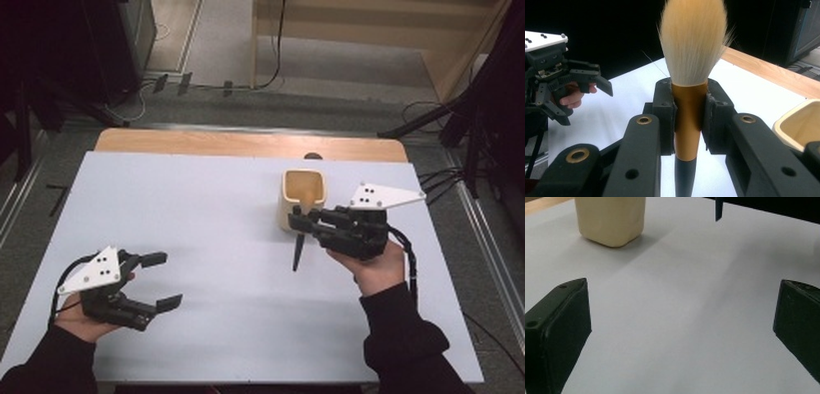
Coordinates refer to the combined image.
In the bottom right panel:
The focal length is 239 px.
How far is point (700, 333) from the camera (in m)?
0.240
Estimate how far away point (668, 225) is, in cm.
43.2
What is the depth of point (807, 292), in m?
0.070
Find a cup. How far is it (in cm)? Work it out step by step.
Pixel: (607, 198)
Endpoints: (574, 202), (645, 202)
Apparent size = 645 − 574 = 71 px
True size ≈ 9.8 cm
Distance from the camera = focal length × true size ÷ apparent size = 239 × 9.8 ÷ 71 = 33.0 cm
